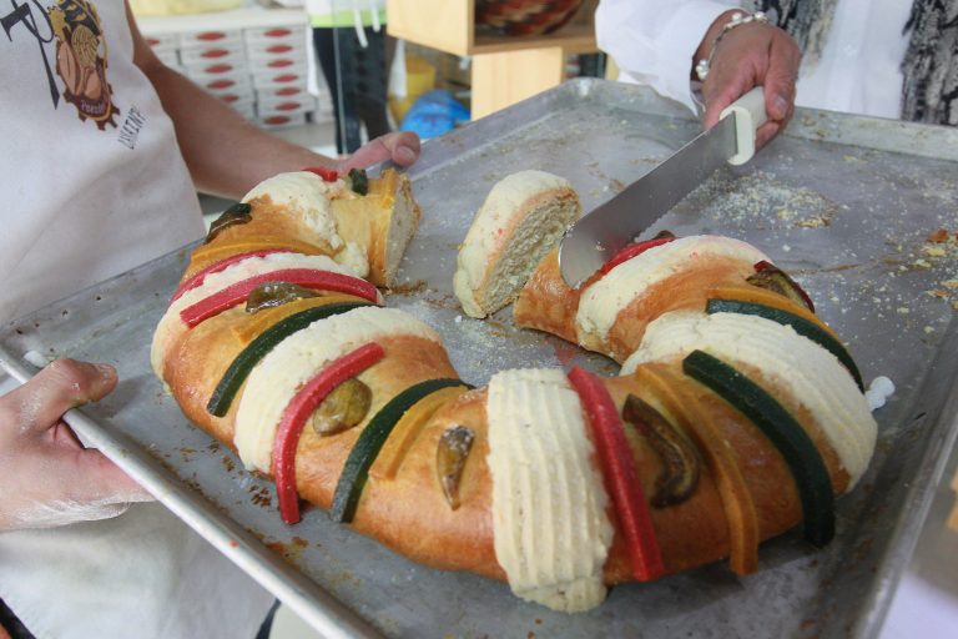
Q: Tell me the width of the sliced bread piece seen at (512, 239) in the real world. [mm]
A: 55 mm
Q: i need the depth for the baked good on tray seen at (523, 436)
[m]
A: 0.512 m
